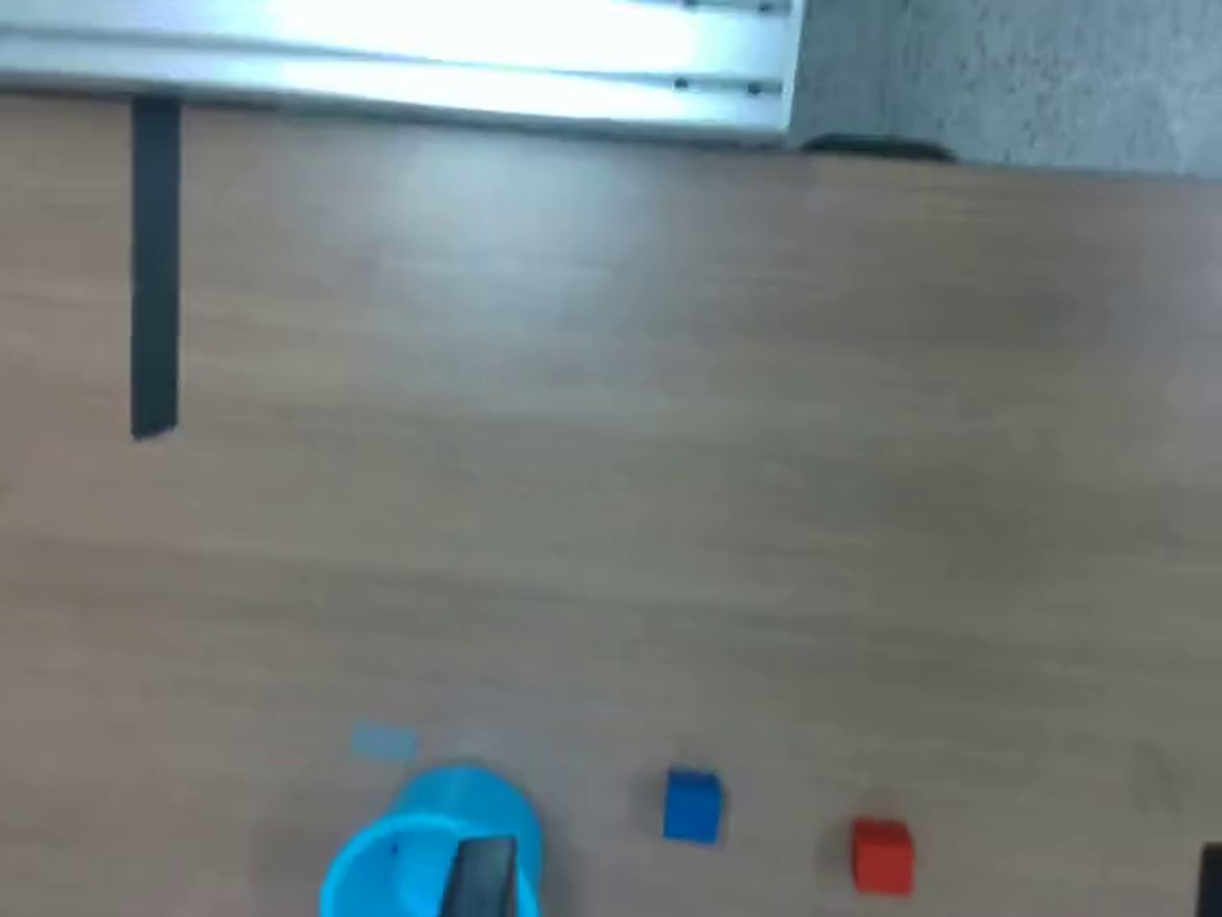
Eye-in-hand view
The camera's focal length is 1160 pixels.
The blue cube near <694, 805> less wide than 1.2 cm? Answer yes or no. No
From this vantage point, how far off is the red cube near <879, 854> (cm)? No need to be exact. Maybe 55 cm.
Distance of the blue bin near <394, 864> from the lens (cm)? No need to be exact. 60 cm.
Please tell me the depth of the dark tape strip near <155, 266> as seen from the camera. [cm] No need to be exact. 56 cm from the camera.
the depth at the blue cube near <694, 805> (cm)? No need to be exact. About 56 cm.
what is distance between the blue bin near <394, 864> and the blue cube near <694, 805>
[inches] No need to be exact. My estimate is 6 in.
